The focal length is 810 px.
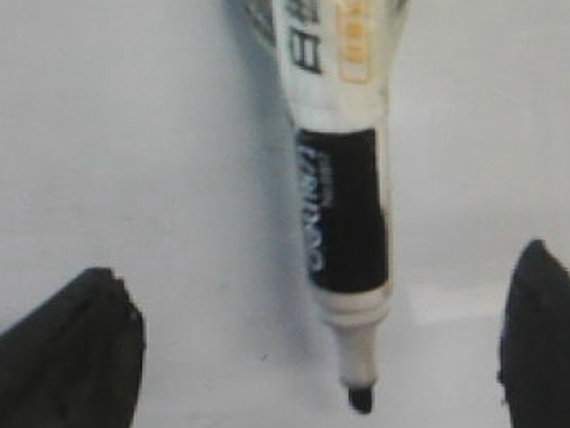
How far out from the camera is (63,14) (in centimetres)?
13.4

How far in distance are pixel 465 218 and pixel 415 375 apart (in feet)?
0.13

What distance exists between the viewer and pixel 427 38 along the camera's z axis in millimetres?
142

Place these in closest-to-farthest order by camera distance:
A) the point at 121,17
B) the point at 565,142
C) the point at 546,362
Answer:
the point at 546,362
the point at 121,17
the point at 565,142

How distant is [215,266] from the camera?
0.16m

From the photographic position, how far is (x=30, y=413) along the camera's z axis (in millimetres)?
90

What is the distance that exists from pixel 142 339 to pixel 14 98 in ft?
0.16

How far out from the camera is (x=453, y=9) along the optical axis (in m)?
0.14

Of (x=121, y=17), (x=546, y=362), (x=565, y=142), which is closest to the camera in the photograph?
(x=546, y=362)

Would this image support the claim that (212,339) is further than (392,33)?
Yes

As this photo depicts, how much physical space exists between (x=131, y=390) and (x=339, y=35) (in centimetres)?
6.0

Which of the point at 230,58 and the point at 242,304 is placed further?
the point at 242,304

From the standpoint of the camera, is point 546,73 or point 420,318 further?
point 420,318

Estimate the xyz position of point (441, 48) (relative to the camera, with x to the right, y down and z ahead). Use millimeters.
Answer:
(28, -30, 144)

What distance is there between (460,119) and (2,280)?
0.302 feet

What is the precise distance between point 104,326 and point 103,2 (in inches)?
2.18

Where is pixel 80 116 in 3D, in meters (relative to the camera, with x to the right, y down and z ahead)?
(-0.036, -0.017, 0.144)

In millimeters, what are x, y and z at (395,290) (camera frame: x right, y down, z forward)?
(23, 16, 170)

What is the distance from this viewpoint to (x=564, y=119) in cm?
15.3

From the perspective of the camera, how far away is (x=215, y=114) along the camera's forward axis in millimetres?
146

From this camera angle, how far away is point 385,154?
129mm

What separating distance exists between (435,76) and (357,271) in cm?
4.0

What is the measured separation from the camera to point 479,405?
18.8 cm
